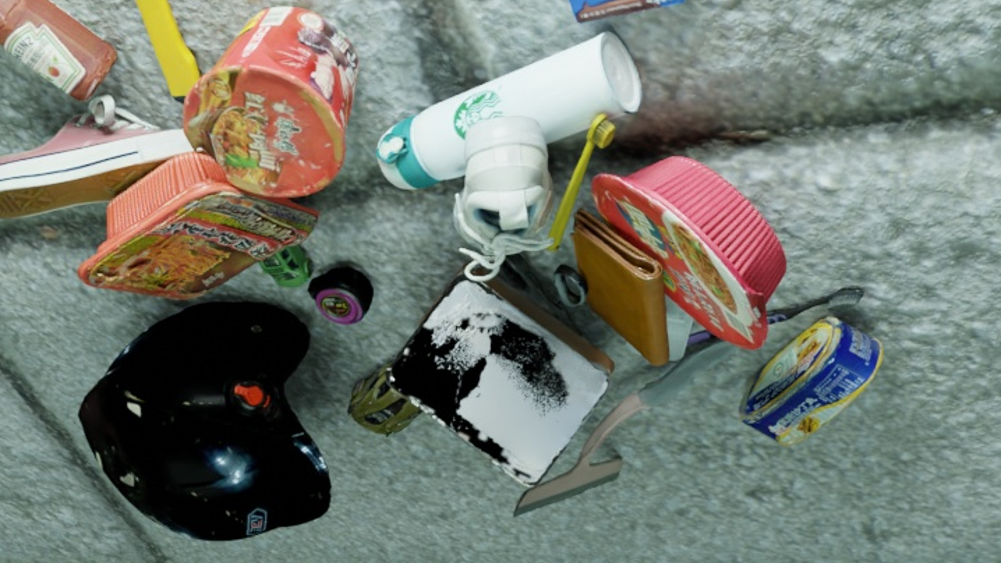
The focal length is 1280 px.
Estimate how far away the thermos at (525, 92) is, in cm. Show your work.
Edges: (381, 172), (635, 65)
Actual span across the line of sight ≈ 22.7 cm
Span in pixels = √((635 - 381)² + (172 - 65)²) = 276 px
Distance from the camera = focal length × actual span / span in pixels = 1280 × 22.7 / 276 = 105.3 cm
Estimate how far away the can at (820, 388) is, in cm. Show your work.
Edges: (756, 430), (862, 331)
Actual span across the line of sight ≈ 13.3 cm
Span in pixels = √((862 - 756)² + (430 - 331)²) = 145 px
Distance from the camera = focal length × actual span / span in pixels = 1280 × 13.3 / 145 = 117.4 cm
